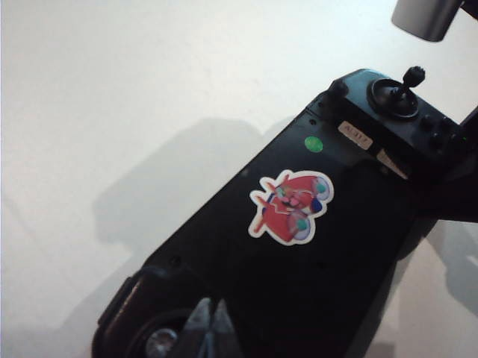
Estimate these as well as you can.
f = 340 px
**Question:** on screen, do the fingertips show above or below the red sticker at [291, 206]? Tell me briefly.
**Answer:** In the photo, the fingertips are below the red sticker at [291, 206].

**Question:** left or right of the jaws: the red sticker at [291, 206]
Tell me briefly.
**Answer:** Right, no doubt.

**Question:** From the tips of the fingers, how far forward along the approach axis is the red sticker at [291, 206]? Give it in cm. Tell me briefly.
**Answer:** Estimated 6.5 cm.

